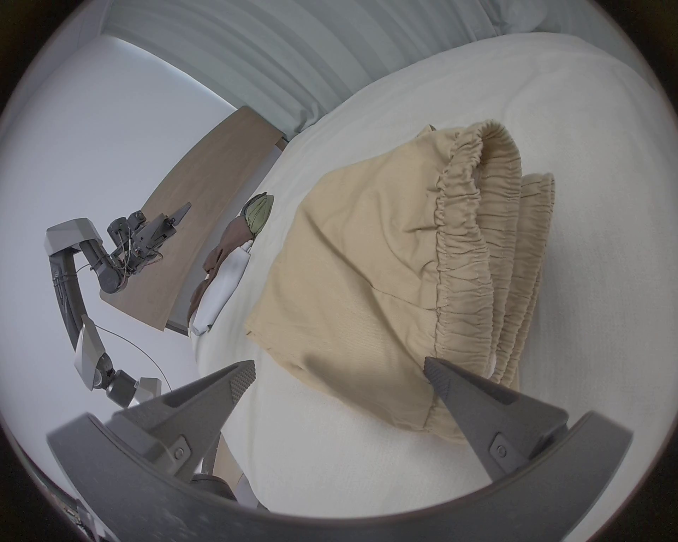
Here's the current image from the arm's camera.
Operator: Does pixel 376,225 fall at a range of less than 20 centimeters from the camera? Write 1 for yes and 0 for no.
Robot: 1
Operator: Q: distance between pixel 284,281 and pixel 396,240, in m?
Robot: 0.110 meters
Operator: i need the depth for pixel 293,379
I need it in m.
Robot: 0.162 meters
